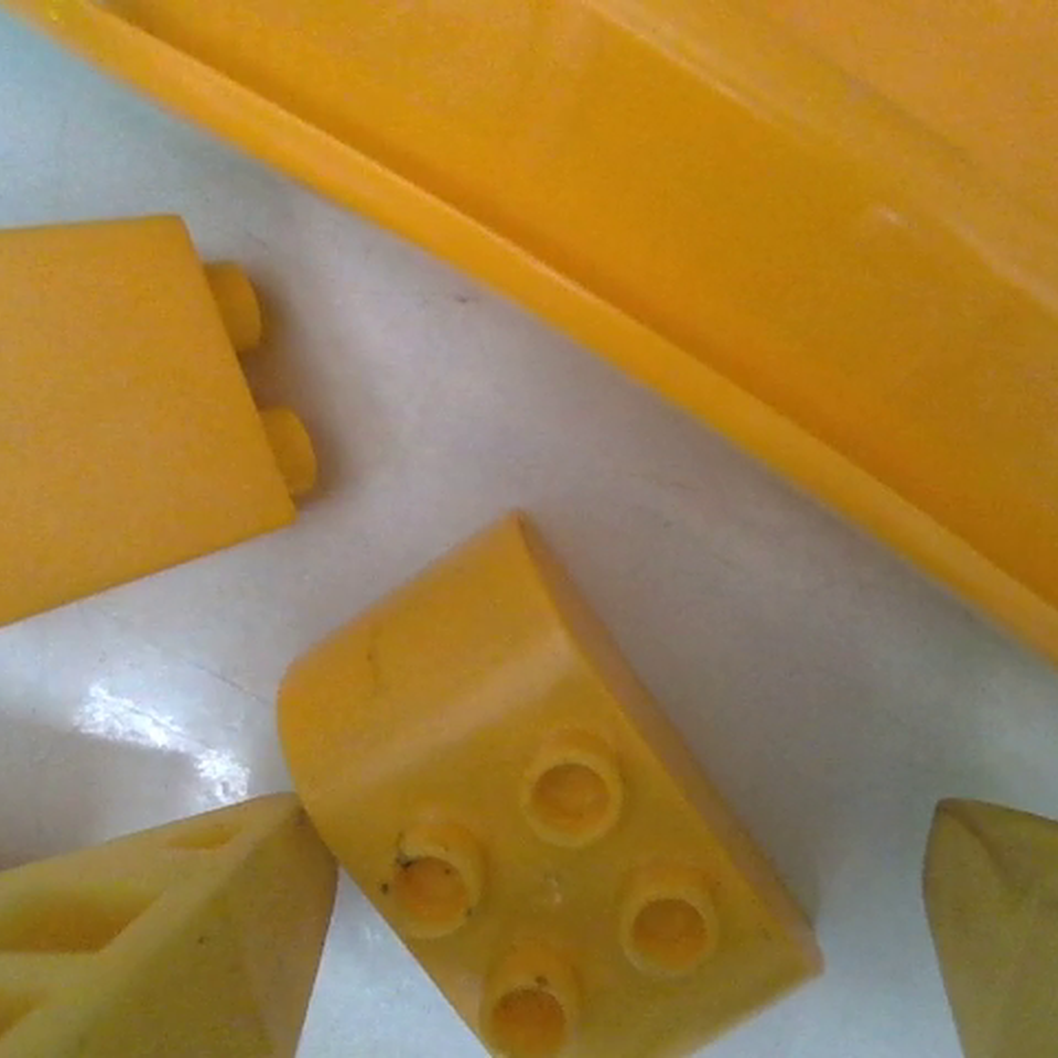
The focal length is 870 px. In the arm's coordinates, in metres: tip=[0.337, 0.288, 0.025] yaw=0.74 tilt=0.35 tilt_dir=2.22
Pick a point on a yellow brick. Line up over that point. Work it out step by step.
Yellow brick: at (490, 772)
Spot straight below the gripper: (634, 838)
Offset right in the image ~ -0.014 m
Offset up in the image ~ 0.011 m
Image right, in the arm's axes = (cos(yaw), sin(yaw)) = (cos(0.74), sin(0.74)) = (0.738, 0.674)
Image up, in the arm's axes = (-sin(yaw), cos(yaw)) = (-0.674, 0.738)
Move = offset right * image right + offset up * image up = -0.014 * (0.738, 0.674) + 0.011 * (-0.674, 0.738) = (-0.018, -0.001) m
Target = tip + move = (0.337, 0.288) + (-0.018, -0.001) = (0.319, 0.287) m
Distance to move = sqrt((-0.018)**2 + (-0.001)**2) = 0.018 m
Lined up before moving (within 0.02 m)? 0.018 < 0.02, so yes
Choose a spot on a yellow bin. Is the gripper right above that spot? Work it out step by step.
Yellow bin: at (981, 263)
Spot straight below the gripper: (634, 838)
Offset right in the image ~ 0.019 m
Offset up in the image ~ 0.054 m
Image right, in the arm's axes = (cos(yaw), sin(yaw)) = (cos(0.74), sin(0.74)) = (0.738, 0.674)
Image up, in the arm's axes = (-sin(yaw), cos(yaw)) = (-0.674, 0.738)
Move = offset right * image right + offset up * image up = 0.019 * (0.738, 0.674) + 0.054 * (-0.674, 0.738) = (-0.022, 0.053) m
Target = tip + move = (0.337, 0.288) + (-0.022, 0.053) = (0.315, 0.341) m
Distance to move = sqrt((-0.022)**2 + 0.053**2) = 0.057 m
Lined up (within 0.02 m)? 0.057 >= 0.02, so no
